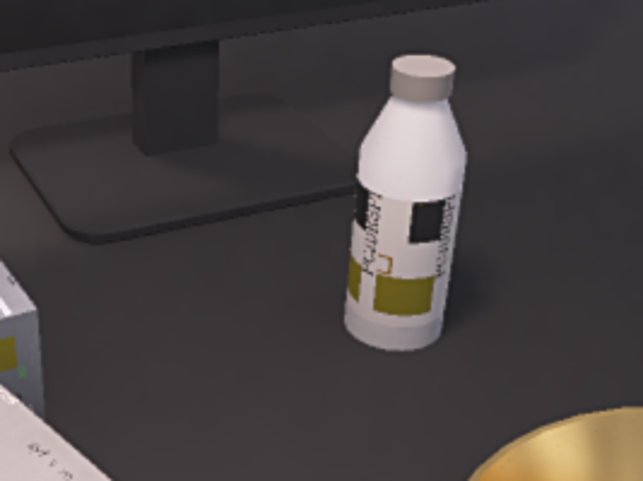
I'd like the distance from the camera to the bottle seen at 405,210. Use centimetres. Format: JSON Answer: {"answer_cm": 57.7}
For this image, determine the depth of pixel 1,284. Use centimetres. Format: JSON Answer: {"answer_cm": 52.0}
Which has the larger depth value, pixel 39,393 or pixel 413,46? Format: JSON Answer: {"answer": "pixel 413,46"}
